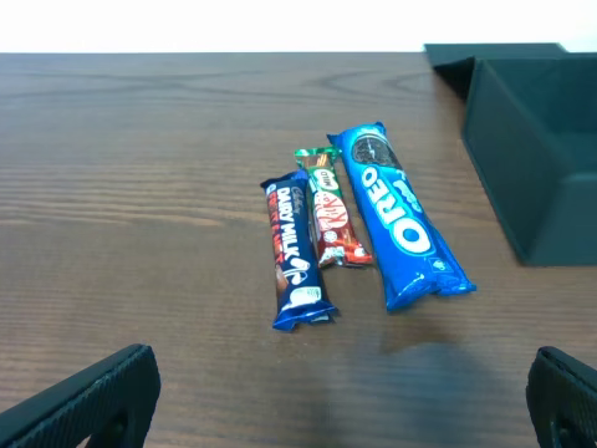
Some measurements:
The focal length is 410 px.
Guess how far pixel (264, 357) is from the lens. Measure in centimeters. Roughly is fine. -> Somewhere near 25 cm.
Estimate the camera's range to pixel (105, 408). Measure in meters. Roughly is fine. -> Looks like 0.08 m.
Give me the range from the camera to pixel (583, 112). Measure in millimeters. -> About 373 mm from the camera.
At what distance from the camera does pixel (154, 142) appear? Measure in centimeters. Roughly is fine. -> Around 43 cm.
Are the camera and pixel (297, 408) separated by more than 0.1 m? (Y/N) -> Y.
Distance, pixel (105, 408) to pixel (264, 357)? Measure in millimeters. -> Around 175 mm.
